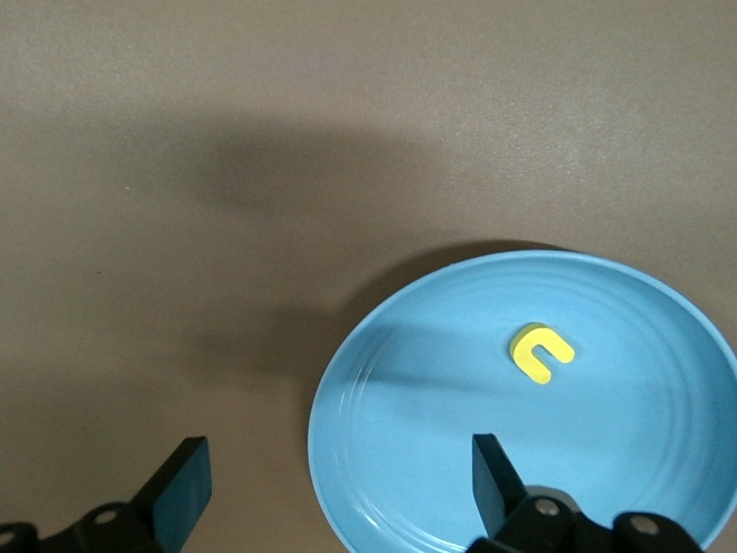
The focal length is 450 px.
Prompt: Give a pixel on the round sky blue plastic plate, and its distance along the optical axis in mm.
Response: (x=525, y=403), 218 millimetres

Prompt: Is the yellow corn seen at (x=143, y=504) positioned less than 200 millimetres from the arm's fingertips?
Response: No yellow corn in view

